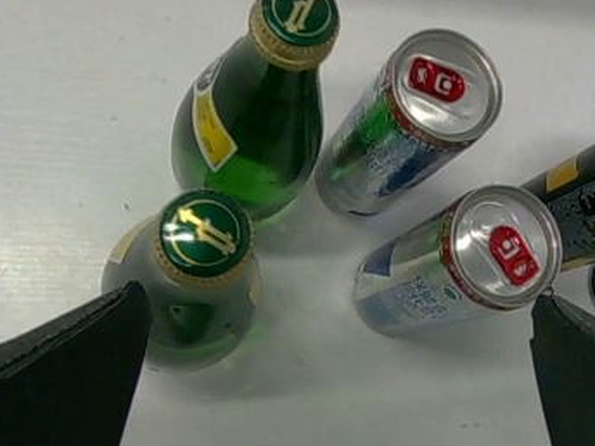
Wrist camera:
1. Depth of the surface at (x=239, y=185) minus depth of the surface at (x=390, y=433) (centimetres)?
-7.6 cm
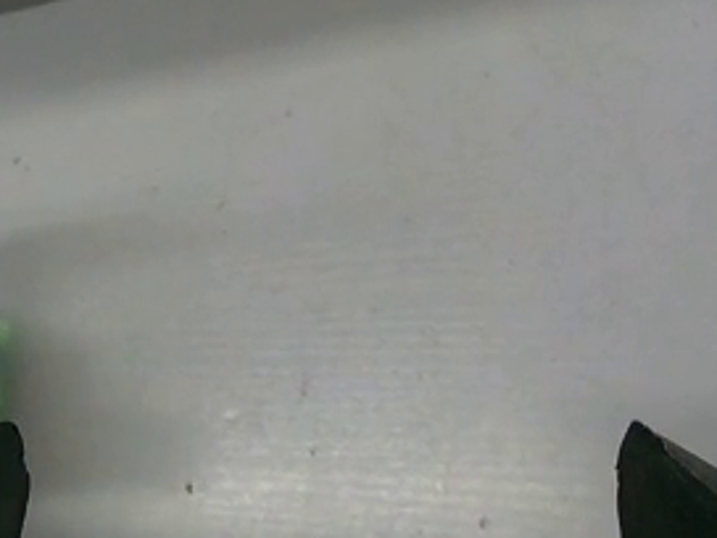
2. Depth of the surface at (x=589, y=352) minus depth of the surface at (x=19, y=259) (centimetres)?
-10.3 cm
